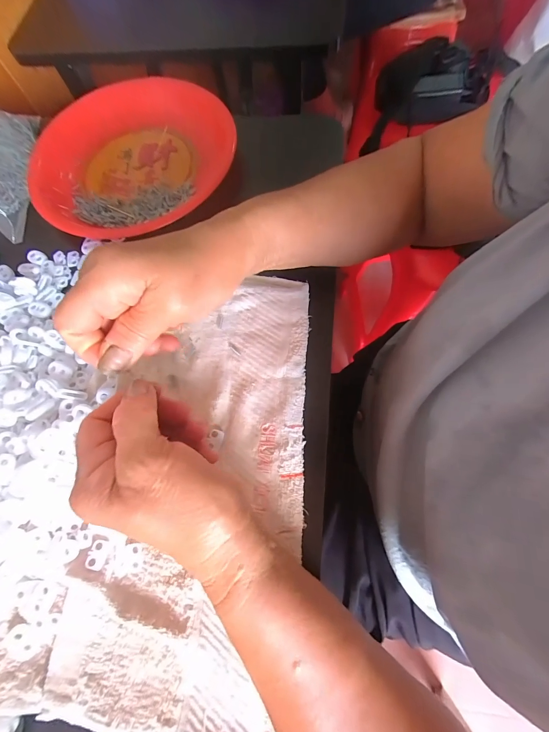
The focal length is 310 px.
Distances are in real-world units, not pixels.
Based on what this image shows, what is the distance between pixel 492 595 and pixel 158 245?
271 millimetres

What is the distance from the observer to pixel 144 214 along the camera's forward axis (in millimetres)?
327

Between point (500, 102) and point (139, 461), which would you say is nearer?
point (139, 461)

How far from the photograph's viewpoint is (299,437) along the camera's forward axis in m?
0.24

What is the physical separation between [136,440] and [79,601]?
0.507 feet

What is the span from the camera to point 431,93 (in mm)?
691

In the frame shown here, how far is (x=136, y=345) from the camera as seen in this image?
190 millimetres

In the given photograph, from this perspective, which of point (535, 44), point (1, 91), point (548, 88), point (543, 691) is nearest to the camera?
point (543, 691)

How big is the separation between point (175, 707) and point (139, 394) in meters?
0.20

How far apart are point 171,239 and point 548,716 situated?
30.6 cm

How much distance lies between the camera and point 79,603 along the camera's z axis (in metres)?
0.22

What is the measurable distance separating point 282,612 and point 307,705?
4.4 centimetres

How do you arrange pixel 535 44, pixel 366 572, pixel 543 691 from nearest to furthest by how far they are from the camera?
1. pixel 543 691
2. pixel 366 572
3. pixel 535 44

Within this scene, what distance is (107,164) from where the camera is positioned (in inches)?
14.28

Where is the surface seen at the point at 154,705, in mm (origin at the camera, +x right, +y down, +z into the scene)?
(-78, 220, 200)

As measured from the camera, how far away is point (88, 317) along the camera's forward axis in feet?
0.57

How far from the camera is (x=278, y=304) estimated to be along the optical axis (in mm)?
285

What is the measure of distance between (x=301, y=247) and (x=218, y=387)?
13.0cm

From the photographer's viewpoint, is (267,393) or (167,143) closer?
(267,393)

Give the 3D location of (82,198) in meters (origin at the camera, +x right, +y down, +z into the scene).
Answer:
(-0.217, -0.189, 0.349)

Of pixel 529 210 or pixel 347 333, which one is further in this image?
pixel 347 333

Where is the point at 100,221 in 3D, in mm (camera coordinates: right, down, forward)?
(-186, -154, 330)

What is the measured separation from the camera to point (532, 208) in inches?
8.08
